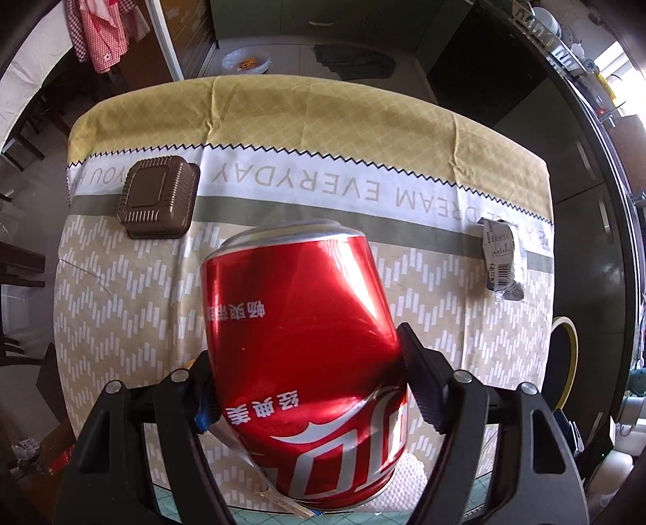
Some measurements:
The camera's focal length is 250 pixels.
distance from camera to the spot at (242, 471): 0.152 m
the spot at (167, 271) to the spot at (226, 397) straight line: 0.138 m
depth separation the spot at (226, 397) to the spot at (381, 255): 0.122 m
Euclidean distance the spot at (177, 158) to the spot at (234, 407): 0.177 m
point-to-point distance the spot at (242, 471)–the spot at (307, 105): 0.331 m
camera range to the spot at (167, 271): 0.171 m
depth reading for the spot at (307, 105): 0.192 m
